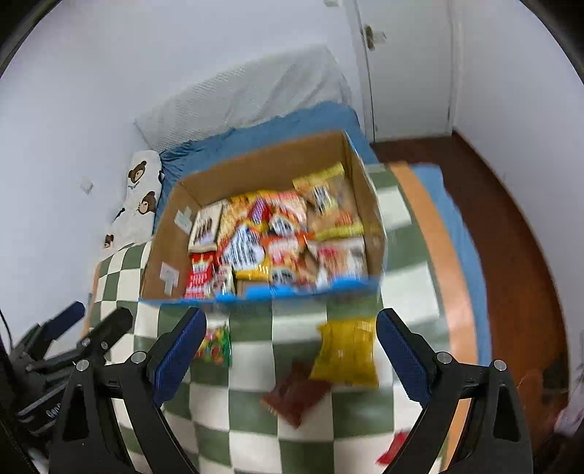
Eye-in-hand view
From the brown pack at pixel x=296, y=396 to the yellow pack at pixel x=347, y=354 it is 9.2 cm.
In this image, the depth of the brown pack at pixel x=296, y=396 is roughly 24.5 cm.
The range from the camera to the green candy bag at pixel x=215, y=345 is 30.8 cm.
The picture puts the spot at pixel x=396, y=71 at a depth of 110.5 cm.
